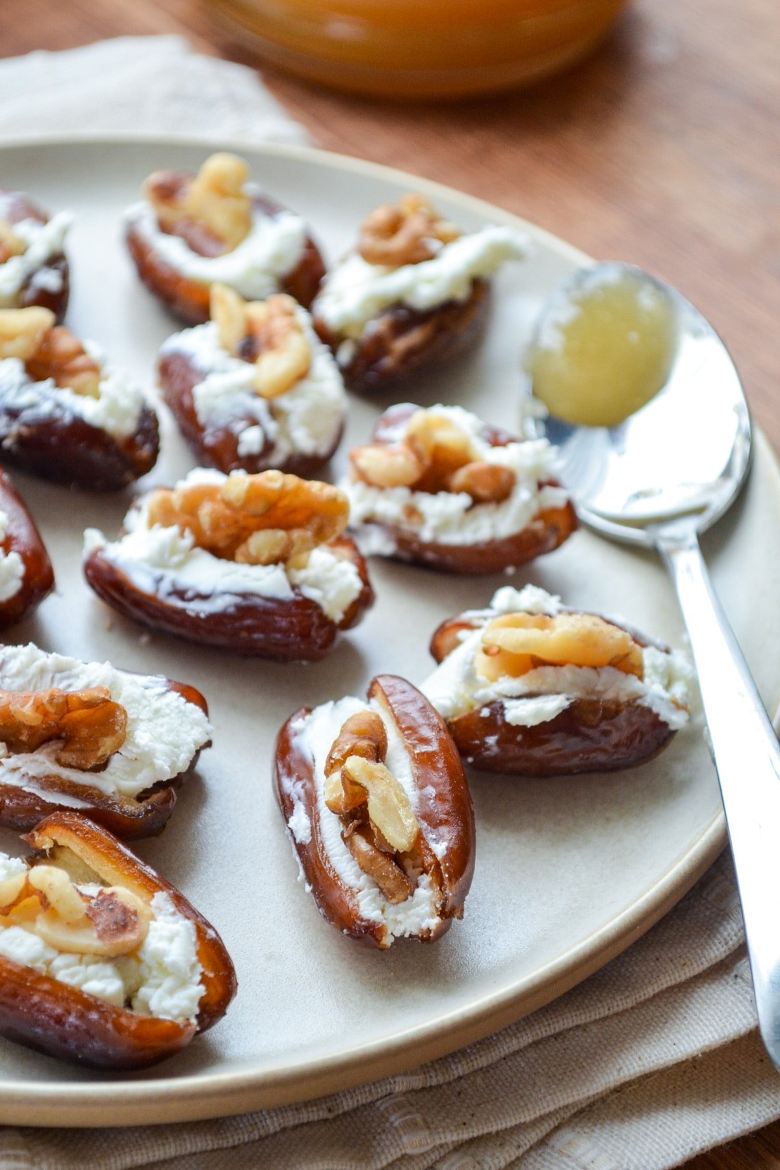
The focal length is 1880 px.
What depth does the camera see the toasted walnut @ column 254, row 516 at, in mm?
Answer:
about 288 mm
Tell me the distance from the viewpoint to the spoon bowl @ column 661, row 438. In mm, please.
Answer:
about 325 mm
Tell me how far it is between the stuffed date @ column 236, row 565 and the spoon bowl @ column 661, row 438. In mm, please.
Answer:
about 83 mm
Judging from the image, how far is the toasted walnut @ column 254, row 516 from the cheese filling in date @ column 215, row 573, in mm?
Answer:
about 11 mm
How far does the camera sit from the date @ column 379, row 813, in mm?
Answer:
about 256 mm
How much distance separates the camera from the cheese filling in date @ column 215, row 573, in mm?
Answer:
about 288 mm
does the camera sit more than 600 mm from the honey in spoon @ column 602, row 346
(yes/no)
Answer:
no
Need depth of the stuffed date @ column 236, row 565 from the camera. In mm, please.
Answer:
about 288 mm
